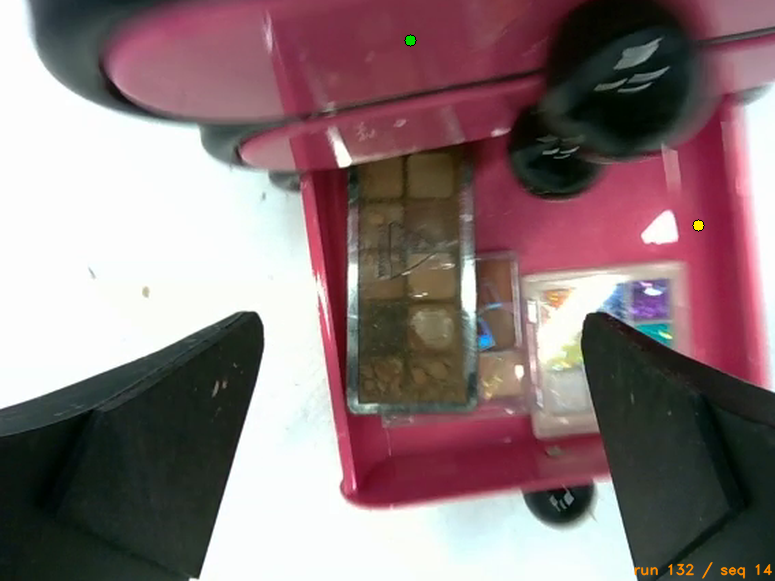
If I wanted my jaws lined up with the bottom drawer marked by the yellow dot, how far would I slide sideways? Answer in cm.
11.7 cm to the right, more or less.

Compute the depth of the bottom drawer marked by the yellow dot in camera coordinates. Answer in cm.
Its depth is about 22.9 cm.

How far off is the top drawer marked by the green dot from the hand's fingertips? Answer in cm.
7.9 cm from the fingertips.

